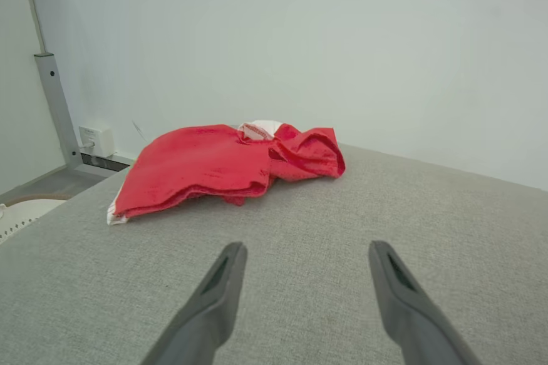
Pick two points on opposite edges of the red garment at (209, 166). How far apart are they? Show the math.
Physical size ≈ 21.6 cm
Endpoints: (127, 176), (339, 152)
Size in the image = √((339 − 127)² + (176 − 152)²) = 213 px
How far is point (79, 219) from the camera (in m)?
0.278
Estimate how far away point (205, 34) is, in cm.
72.5
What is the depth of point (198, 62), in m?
0.765
